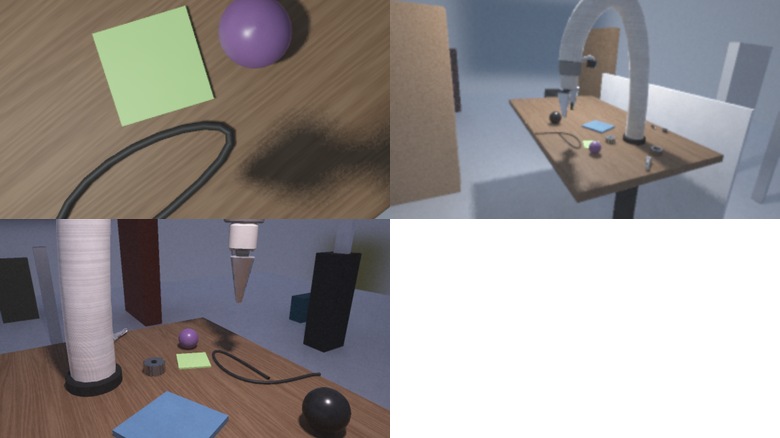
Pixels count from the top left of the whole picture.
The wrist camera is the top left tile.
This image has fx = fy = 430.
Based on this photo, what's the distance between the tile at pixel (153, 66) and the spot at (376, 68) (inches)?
Looks like 5.6 inches.

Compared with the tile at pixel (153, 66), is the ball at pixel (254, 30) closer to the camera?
yes

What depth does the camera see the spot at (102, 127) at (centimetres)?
Maybe 28.3 centimetres.

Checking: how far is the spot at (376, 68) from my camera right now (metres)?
Maybe 0.269 metres.

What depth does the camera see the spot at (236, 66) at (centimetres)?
Roughly 27.5 centimetres from the viewpoint.

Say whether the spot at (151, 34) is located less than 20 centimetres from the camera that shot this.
no

